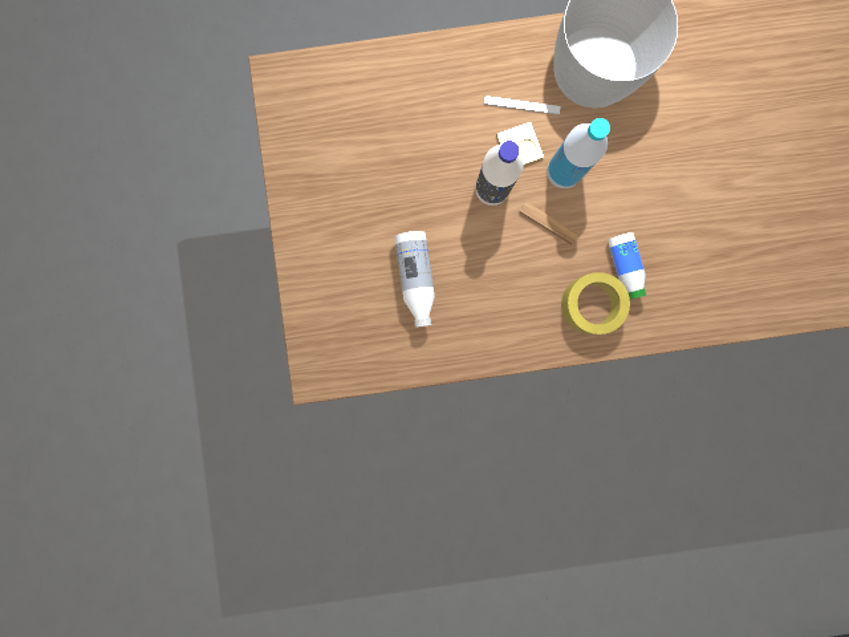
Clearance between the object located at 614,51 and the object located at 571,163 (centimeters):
7.9 cm
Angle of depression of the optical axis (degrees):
88°
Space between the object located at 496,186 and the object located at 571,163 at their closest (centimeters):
7.3 cm
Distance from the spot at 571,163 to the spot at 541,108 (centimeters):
18.5 cm
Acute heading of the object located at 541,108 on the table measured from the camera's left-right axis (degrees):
8°
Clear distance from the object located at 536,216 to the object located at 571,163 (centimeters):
5.7 cm
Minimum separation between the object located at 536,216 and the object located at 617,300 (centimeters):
6.3 cm
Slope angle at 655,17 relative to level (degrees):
86°
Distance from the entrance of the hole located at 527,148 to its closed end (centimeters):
0.5 cm
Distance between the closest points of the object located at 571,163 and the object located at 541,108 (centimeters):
7.5 cm
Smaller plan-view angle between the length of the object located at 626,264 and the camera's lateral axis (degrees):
75°
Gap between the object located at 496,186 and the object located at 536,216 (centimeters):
3.3 cm
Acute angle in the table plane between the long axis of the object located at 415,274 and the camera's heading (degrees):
8°
